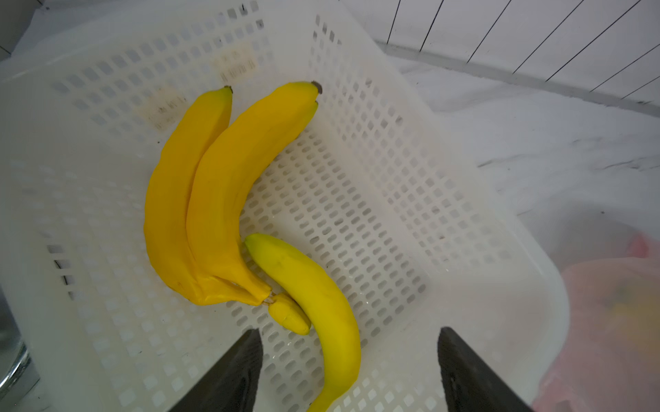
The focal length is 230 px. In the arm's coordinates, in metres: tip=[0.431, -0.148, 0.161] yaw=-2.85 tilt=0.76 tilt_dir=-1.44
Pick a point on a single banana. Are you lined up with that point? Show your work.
Single banana: at (314, 300)
Going straight down, the gripper lands at: (322, 307)
Error right in the picture ≈ -0.007 m
Error up in the picture ≈ 0.005 m
Picture right, in the arm's axes = (cos(yaw), sin(yaw)) = (cos(-2.85), sin(-2.85)) = (-0.958, -0.287)
Picture up, in the arm's axes = (-sin(yaw), cos(yaw)) = (0.287, -0.958)
Move = error right × picture right + error up × picture up = -0.007 × (-0.958, -0.287) + 0.005 × (0.287, -0.958) = (0.008, -0.003) m
Target = tip + move = (0.431, -0.148) + (0.008, -0.003) = (0.439, -0.151) m
Length of the move = √(0.008² + (-0.003)²) = 0.009 m
Lined up (within 0.02 m)? 0.009 < 0.02, so yes
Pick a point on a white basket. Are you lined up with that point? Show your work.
White basket: at (464, 199)
Going straight down, the gripper lands at: (322, 307)
Error right in the picture ≈ 0.102 m
Error up in the picture ≈ 0.074 m
Picture right, in the arm's axes = (cos(yaw), sin(yaw)) = (cos(-2.85), sin(-2.85)) = (-0.958, -0.287)
Picture up, in the arm's axes = (-sin(yaw), cos(yaw)) = (0.287, -0.958)
Move = error right × picture right + error up × picture up = 0.102 × (-0.958, -0.287) + 0.074 × (0.287, -0.958) = (-0.076, -0.100) m
Target = tip + move = (0.431, -0.148) + (-0.076, -0.100) = (0.355, -0.248) m
Length of the move = √((-0.076)² + (-0.100)²) = 0.126 m
Lined up (within 0.02 m)? 0.126 ≥ 0.02, so no
